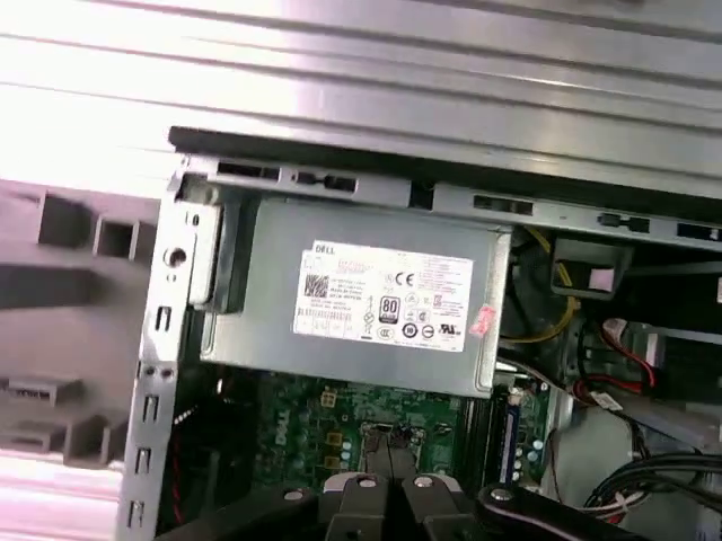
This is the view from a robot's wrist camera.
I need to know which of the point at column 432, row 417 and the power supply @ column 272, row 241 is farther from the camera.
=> The point at column 432, row 417
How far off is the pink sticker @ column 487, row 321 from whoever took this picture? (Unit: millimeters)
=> About 203 mm
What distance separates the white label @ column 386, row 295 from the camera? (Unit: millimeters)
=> About 203 mm
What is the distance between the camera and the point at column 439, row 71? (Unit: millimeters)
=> About 369 mm
